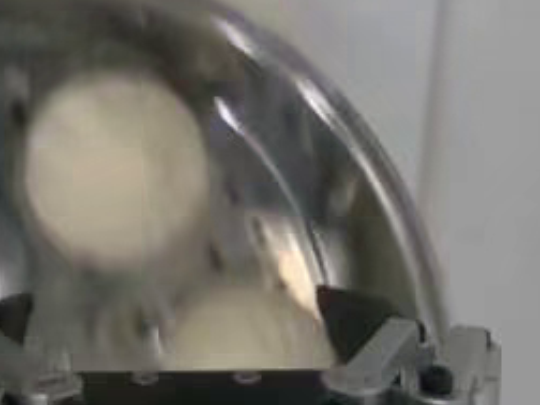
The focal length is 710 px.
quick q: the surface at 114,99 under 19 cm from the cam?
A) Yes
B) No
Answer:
B)
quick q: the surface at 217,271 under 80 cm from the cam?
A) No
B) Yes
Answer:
B)
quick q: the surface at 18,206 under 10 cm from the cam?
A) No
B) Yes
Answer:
A)
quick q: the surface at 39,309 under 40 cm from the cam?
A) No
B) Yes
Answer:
B)
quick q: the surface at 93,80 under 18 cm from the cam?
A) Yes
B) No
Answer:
B)
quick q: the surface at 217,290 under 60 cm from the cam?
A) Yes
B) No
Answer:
A)
